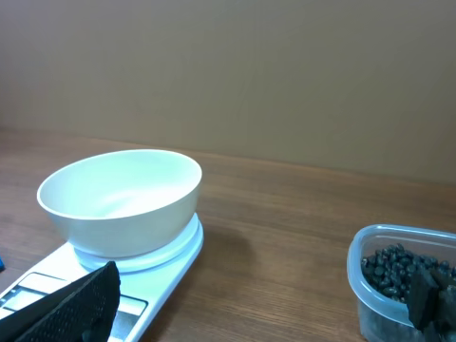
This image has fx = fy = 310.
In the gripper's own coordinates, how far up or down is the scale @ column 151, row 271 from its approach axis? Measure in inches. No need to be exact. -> Go 6 inches down.
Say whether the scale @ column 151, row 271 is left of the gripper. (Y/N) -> Y
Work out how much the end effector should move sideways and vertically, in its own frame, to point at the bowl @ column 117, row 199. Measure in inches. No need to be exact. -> You'd move 8 inches left and 5 inches down.
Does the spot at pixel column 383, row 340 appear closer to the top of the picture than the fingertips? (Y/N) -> N.
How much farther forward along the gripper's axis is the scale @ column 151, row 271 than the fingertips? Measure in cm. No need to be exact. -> Roughly 18 centimetres ahead of the tips.
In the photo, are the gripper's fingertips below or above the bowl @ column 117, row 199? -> The gripper's fingertips appear below the bowl @ column 117, row 199 in the photo.
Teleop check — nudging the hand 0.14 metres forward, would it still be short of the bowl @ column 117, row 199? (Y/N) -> Y
